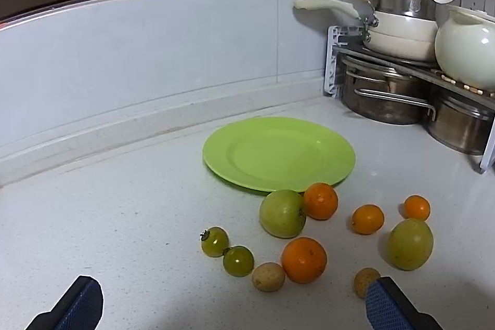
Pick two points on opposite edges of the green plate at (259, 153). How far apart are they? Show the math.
Actual size ≈ 22.0 cm
Opposite edges: (203, 154), (354, 154)
Size in the image = 354 - 203 = 151 px
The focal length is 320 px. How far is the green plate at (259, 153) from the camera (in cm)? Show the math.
Depth = focal length · actual size / size in the image = 320 · 22.0 / 151 = 46.6 cm
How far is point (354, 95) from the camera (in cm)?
60.1
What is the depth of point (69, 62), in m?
0.424
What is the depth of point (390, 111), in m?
0.564
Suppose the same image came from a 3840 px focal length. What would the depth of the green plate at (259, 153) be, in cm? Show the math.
Depth = focal length · actual size / size in the image = 3840 · 22.0 / 151 = 559.5 cm
